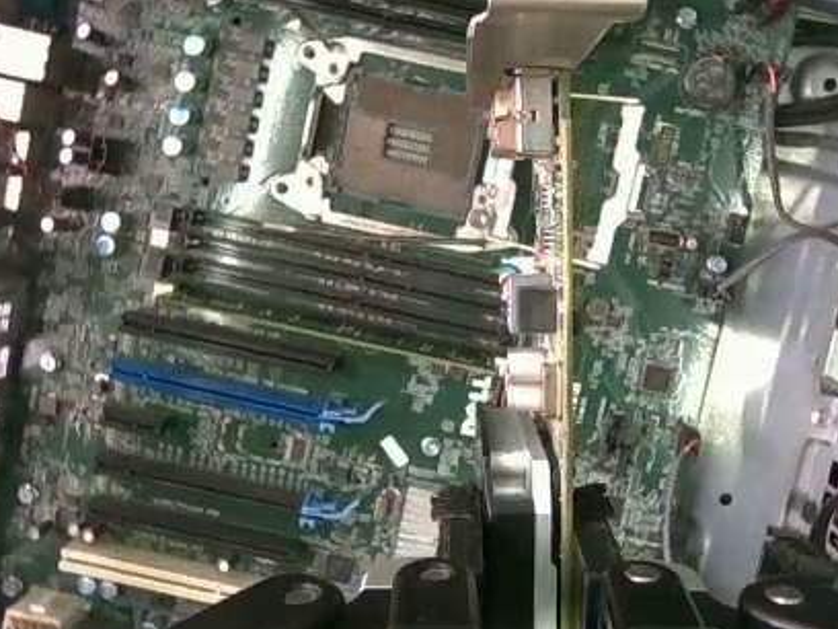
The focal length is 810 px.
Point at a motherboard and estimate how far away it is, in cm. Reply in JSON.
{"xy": [288, 247], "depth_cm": 33.4}
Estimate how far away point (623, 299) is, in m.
0.34
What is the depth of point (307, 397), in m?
0.34
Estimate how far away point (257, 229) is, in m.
0.33
